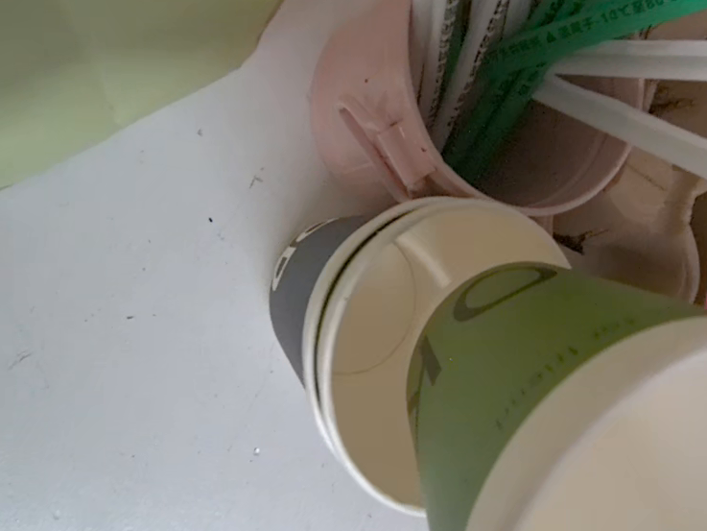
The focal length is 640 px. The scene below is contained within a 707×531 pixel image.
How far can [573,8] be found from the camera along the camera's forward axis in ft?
0.642

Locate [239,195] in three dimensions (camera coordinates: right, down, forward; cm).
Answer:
(-4.6, -2.9, 29.3)

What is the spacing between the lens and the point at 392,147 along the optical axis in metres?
0.207

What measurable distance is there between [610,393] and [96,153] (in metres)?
0.242

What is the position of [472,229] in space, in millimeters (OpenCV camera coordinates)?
(36, -10, 185)

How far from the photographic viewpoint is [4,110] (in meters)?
0.156

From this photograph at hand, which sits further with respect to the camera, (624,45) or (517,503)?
(624,45)

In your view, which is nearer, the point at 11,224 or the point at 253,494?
the point at 11,224

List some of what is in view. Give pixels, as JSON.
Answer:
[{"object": "light-green lidless paper cup", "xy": [549, 398]}]

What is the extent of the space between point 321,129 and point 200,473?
0.148m

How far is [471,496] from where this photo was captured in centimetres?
9.3

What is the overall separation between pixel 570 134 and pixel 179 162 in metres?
0.162

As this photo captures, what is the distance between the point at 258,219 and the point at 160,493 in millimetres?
115

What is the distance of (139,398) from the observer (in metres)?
0.286

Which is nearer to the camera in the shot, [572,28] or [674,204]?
[572,28]

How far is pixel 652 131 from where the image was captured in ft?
0.664

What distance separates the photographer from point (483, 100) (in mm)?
240

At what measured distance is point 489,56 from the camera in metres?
0.220
